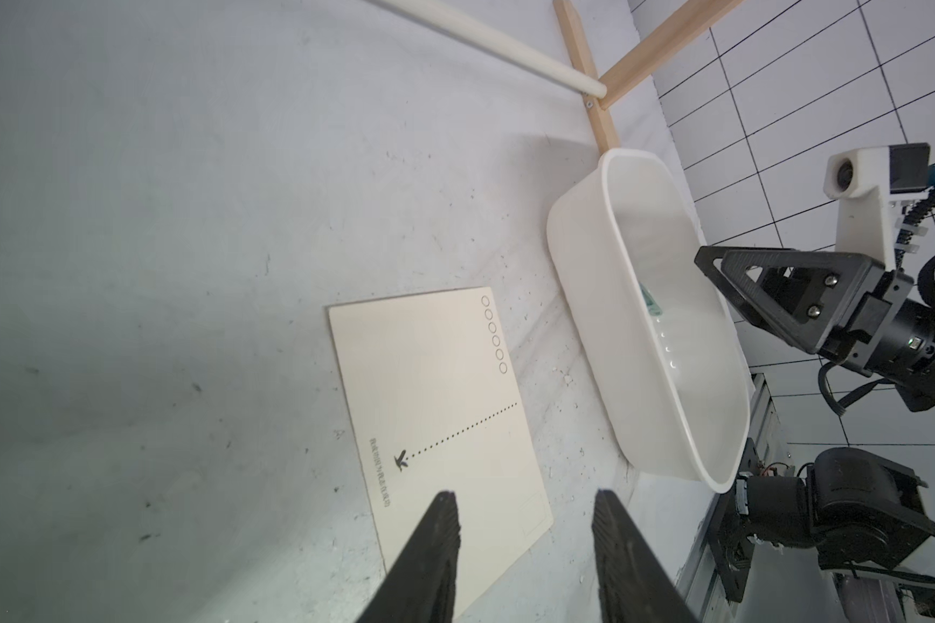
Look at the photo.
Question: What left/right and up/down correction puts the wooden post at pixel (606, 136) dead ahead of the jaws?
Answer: 9.7 centimetres right and 5.9 centimetres up, roughly.

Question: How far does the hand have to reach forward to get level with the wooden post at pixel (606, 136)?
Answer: Roughly 35.4 centimetres.

